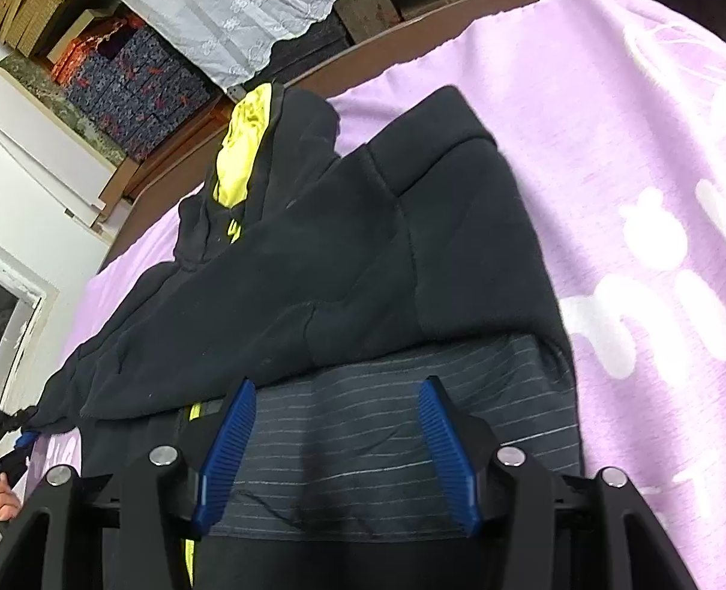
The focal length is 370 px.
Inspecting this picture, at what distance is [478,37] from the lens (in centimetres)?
27.3

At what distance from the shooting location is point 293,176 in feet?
0.875

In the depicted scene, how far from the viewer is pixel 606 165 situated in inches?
5.86

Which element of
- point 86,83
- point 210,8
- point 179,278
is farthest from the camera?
point 86,83

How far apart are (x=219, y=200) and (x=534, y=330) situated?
11.37 inches

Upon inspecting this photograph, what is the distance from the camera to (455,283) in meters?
0.142

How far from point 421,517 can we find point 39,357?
132.6cm

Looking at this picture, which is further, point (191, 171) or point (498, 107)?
point (191, 171)

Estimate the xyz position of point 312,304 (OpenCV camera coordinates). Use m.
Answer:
(-0.025, 0.004, 0.180)

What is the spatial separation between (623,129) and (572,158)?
0.137ft

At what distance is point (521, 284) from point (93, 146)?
64.62 inches

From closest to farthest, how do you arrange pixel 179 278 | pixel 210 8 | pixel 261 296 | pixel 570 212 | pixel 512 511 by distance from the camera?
pixel 512 511 → pixel 570 212 → pixel 261 296 → pixel 179 278 → pixel 210 8

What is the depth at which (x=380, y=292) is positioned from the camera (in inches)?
6.39

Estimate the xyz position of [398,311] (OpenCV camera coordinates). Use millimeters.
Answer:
(14, 7, 151)

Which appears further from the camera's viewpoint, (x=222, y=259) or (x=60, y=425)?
(x=60, y=425)

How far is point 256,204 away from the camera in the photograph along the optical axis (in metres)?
0.272

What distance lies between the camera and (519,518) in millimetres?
57

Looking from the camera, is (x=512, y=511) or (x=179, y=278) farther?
(x=179, y=278)

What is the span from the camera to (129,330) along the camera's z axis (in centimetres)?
26.7

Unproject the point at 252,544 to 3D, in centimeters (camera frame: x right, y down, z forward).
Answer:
(-4.8, 11.5, 13.5)

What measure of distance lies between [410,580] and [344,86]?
0.417 m

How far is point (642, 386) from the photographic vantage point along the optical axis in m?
0.100

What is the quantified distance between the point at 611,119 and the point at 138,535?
0.854 feet
